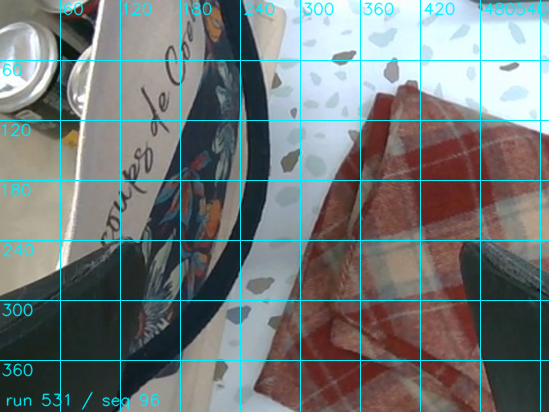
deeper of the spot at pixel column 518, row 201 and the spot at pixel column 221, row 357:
The spot at pixel column 221, row 357.
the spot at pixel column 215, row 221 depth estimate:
371 millimetres.
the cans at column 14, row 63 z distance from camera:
314 millimetres.
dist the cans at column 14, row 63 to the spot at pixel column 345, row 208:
224 millimetres.
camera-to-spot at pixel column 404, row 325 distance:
360 millimetres.
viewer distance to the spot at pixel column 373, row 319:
359 millimetres.
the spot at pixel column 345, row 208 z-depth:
386 millimetres.
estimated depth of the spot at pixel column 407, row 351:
360 millimetres.
